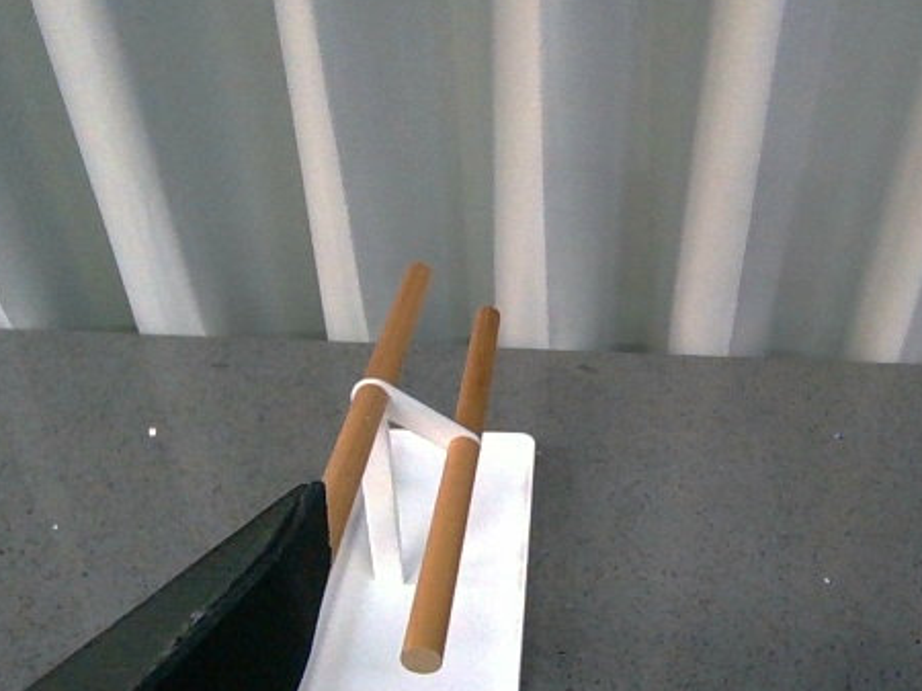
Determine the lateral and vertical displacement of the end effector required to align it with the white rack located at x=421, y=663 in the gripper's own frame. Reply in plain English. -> For the TCP to aim directly at the white rack located at x=421, y=663, the required in-plane correction is 6.5 cm left and 17.0 cm down.
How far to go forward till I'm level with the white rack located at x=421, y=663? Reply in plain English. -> The forward distance from the fingertips along the approach axis to the white rack located at x=421, y=663 is 11.5 cm.
